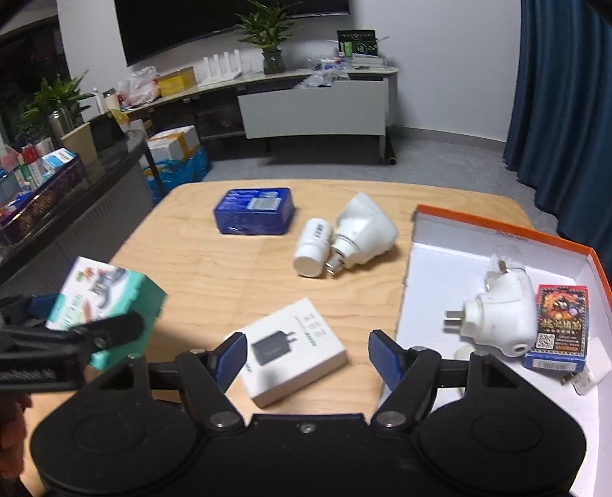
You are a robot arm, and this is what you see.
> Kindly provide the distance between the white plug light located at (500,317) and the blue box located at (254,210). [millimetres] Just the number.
259
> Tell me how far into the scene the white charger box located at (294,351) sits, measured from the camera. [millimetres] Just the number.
191
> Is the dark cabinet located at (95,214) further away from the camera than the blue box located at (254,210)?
Yes.
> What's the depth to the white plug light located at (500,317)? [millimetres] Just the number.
165
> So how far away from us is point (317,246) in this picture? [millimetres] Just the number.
258
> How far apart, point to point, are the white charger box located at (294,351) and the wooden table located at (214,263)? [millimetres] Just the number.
153
